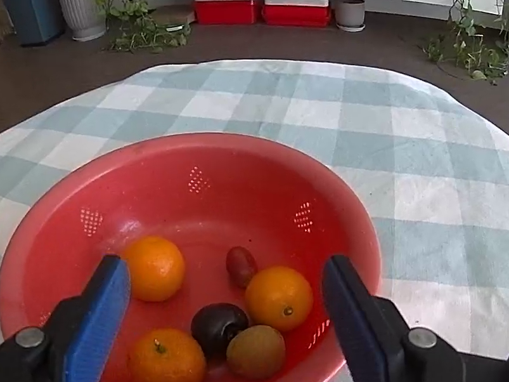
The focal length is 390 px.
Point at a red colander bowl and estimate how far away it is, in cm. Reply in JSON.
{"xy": [210, 193], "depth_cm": 26.7}
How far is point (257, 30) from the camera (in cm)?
196.4
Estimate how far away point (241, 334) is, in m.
0.178
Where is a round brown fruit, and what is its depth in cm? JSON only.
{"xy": [255, 353], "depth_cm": 16.7}
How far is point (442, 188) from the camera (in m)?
0.274
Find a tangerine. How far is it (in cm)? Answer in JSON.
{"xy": [153, 259], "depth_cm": 20.9}
